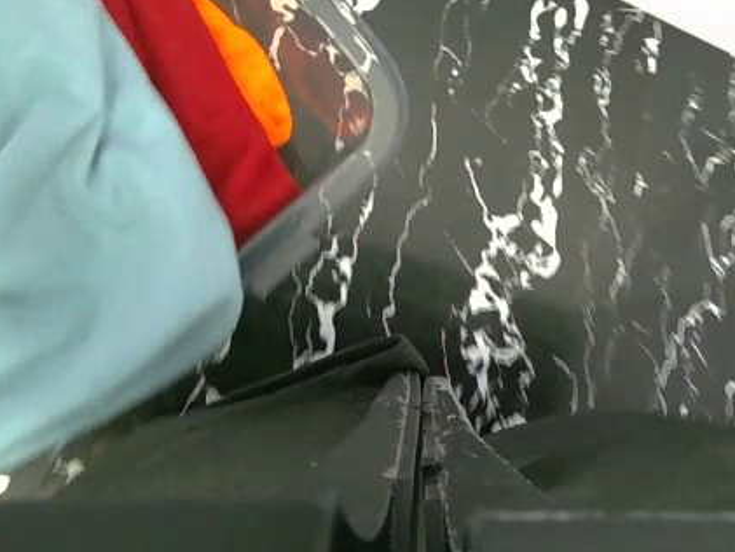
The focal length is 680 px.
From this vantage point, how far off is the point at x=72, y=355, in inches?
9.8 inches
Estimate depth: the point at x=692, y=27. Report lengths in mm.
498 millimetres
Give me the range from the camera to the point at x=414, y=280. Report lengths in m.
0.407 metres
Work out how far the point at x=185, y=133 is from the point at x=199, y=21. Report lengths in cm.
6.0 centimetres
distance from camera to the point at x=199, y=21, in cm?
33.1 centimetres
